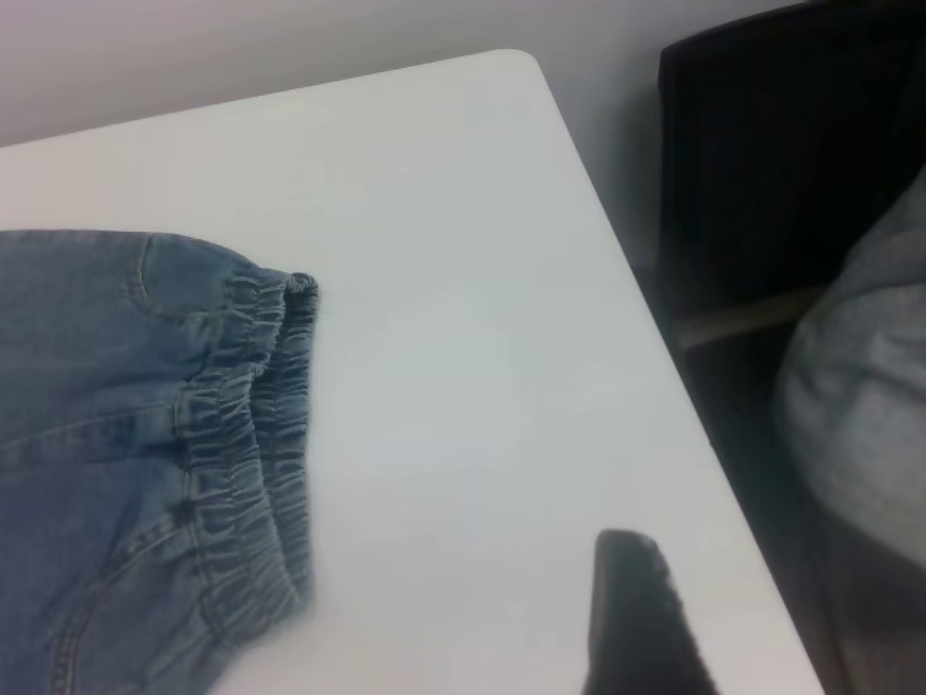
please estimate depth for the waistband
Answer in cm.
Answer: ~48.5 centimeters
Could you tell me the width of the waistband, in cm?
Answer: ~6.2 centimeters
